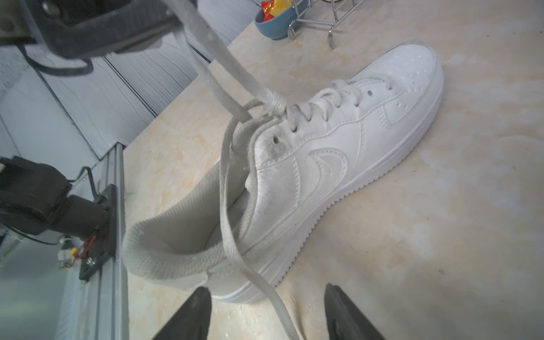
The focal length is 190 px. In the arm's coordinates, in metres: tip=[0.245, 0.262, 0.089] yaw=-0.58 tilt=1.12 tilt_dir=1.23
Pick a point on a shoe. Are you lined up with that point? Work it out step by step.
Shoe: at (303, 155)
Where the gripper would land if lowered straight down: (312, 302)
Offset right in the picture ≈ 0.026 m, ignoring height (the point only appears left of the landing spot because of the viewpoint)
Offset up in the picture ≈ 0.067 m
Picture right, in the arm's axes = (cos(yaw), sin(yaw)) = (cos(-0.58), sin(-0.58)) = (0.836, -0.548)
Picture up, in the arm's axes = (-sin(yaw), cos(yaw)) = (0.548, 0.836)
Move = offset right · picture right + offset up · picture up = 0.026 · (0.836, -0.548) + 0.067 · (0.548, 0.836) = (0.058, 0.042) m
Goal = tip + move = (0.245, 0.262) + (0.058, 0.042) = (0.303, 0.304) m
Distance to move = √(0.058² + 0.042²) = 0.072 m
Lined up (within 0.02 m)? 0.072 ≥ 0.02, so no
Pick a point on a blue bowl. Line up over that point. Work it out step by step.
Blue bowl: at (272, 29)
Where the gripper would land if lowered straight down: (312, 302)
Offset right in the picture ≈ -0.015 m
Offset up in the picture ≈ 0.426 m
Picture right, in the arm's axes = (cos(yaw), sin(yaw)) = (cos(-0.58), sin(-0.58)) = (0.836, -0.548)
Picture up, in the arm's axes = (-sin(yaw), cos(yaw)) = (0.548, 0.836)
Move = offset right · picture right + offset up · picture up = -0.015 · (0.836, -0.548) + 0.426 · (0.548, 0.836) = (0.221, 0.364) m
Goal = tip + move = (0.245, 0.262) + (0.221, 0.364) = (0.466, 0.626) m
Distance to move = √(0.221² + 0.364²) = 0.426 m
Lined up before moving (within 0.02 m)? 0.426 ≥ 0.02, so no
